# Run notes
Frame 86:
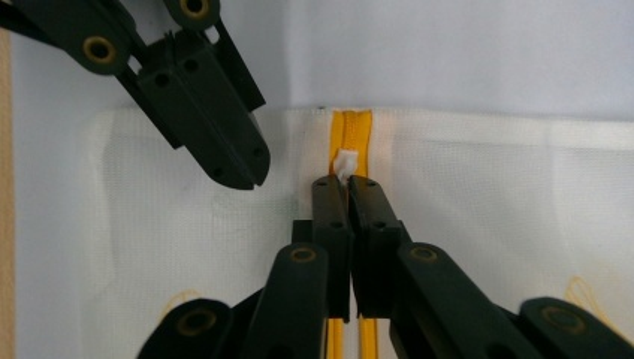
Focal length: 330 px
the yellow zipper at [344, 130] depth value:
110 millimetres
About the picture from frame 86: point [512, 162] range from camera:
116 millimetres
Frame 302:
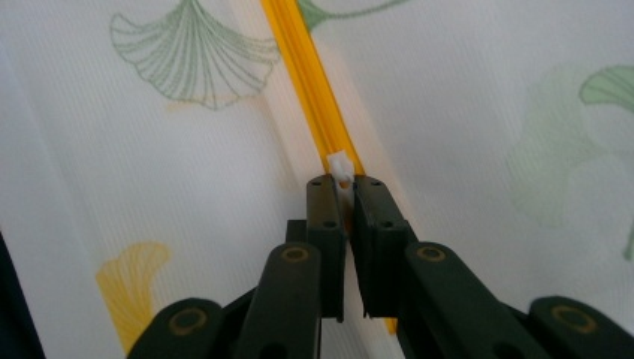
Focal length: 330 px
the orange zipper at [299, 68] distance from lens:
113 millimetres
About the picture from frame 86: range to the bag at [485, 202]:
115 millimetres
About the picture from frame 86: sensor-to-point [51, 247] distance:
103 millimetres
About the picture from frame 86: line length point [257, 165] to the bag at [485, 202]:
82 millimetres
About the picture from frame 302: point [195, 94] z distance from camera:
115 millimetres
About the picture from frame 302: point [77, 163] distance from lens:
112 millimetres
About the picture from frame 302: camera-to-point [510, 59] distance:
109 millimetres
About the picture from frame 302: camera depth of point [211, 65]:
115 millimetres
